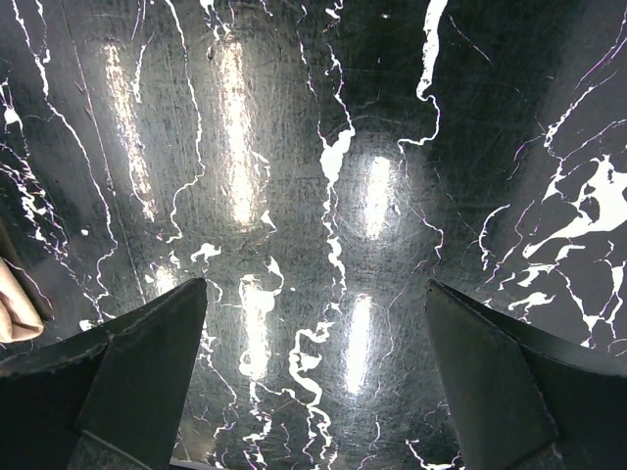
How far off is point (513, 37) from whoever took this picture? Report lengths in mm.
=> 146
Of the two, point (200, 102) and point (450, 343), which one is farther back?
=> point (200, 102)
Which is closest to the camera between point (56, 37) and point (505, 294)?
=> point (56, 37)
How far into the scene is point (368, 89), counting from the camera? Report lengths in mm.
=> 165
What's the depth to point (331, 57)? Report lengths in mm.
=> 161
How far is point (513, 37) to point (331, 57)? Report lengths in mm.
=> 71
